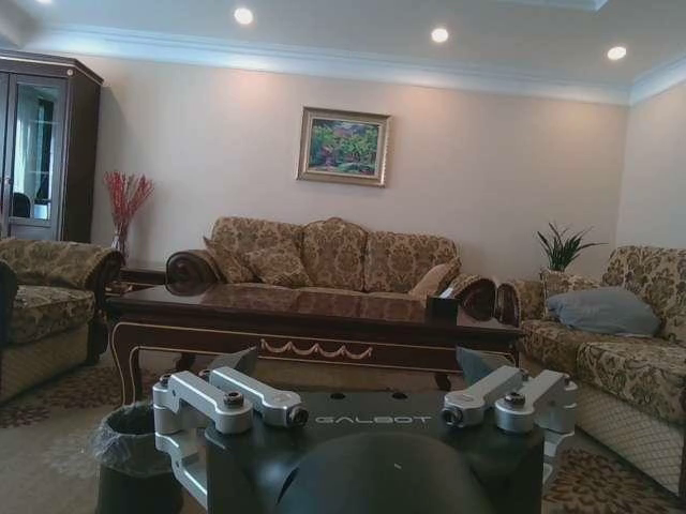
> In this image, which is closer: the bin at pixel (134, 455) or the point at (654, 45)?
The bin at pixel (134, 455)
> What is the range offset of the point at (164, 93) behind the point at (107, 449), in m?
2.63 m
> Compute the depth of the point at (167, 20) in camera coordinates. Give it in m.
3.41 m
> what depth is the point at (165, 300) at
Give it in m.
1.70 m
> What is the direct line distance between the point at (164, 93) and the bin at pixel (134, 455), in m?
3.42 m
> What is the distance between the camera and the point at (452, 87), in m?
3.76 m
